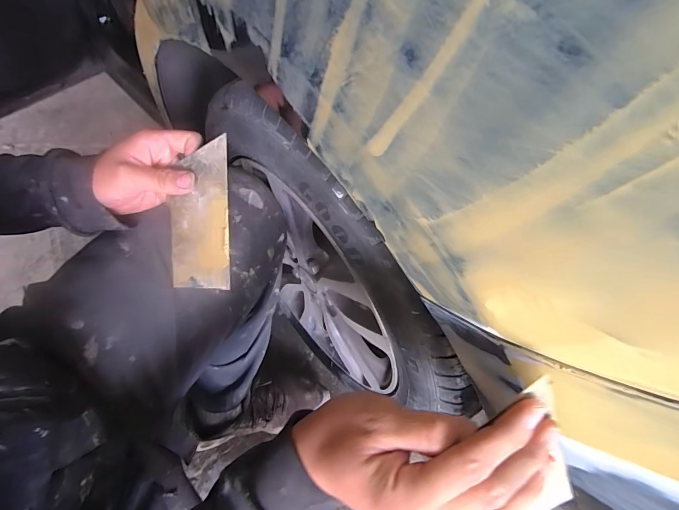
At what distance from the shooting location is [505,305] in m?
0.207

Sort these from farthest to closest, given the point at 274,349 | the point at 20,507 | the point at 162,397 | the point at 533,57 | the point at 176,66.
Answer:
the point at 274,349 → the point at 176,66 → the point at 162,397 → the point at 20,507 → the point at 533,57

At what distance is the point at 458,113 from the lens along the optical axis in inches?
6.60

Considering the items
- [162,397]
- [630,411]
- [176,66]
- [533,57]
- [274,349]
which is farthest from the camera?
[274,349]

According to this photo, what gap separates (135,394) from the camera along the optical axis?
41.3 cm

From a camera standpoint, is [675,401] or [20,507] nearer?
[675,401]

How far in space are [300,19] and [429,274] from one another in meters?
0.168

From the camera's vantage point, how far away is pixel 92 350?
1.336 ft

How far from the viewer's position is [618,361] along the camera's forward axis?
18.1 centimetres

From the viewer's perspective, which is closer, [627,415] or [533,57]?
[533,57]

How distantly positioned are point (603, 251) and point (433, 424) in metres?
0.123

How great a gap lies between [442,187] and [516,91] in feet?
0.188

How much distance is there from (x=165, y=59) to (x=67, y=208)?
347 mm

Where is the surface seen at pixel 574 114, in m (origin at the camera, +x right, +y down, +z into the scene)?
(0.087, -0.052, 0.138)

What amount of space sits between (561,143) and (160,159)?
13.89 inches

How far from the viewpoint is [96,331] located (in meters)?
0.403

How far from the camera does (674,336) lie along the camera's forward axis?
0.157 meters

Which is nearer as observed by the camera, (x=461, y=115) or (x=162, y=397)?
(x=461, y=115)

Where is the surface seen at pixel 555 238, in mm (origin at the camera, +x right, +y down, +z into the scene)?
(98, -7, 167)

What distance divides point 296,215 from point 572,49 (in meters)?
0.372

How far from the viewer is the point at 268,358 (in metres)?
0.845

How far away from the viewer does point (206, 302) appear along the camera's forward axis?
1.404 ft

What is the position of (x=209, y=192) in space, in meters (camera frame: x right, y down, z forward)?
(-0.127, -0.060, 0.357)
